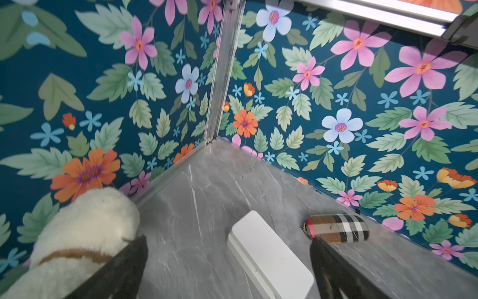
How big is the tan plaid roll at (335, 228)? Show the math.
Real size ~ 15.7 cm
Edges: (302, 228), (369, 228)
Size in the image = 369 - 302 = 67 px
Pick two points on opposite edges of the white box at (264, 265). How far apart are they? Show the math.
Real size ~ 8.1 cm
Edges: (250, 278), (287, 246)
Size in the image = sqrt((287 - 250)**2 + (278 - 246)**2) = 49 px
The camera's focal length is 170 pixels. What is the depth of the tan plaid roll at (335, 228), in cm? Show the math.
Distance = focal length * real size / size in the image = 170 * 15.7 / 67 = 39.8 cm
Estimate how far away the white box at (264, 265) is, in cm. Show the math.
Distance = focal length * real size / size in the image = 170 * 8.1 / 49 = 28.1 cm
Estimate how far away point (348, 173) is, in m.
0.464
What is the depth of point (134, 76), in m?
0.297
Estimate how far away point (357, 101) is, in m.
0.391
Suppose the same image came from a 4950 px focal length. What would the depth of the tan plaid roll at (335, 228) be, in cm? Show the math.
Distance = focal length * real size / size in the image = 4950 * 15.7 / 67 = 1159.9 cm
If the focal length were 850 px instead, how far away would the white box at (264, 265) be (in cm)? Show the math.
Distance = focal length * real size / size in the image = 850 * 8.1 / 49 = 140.5 cm
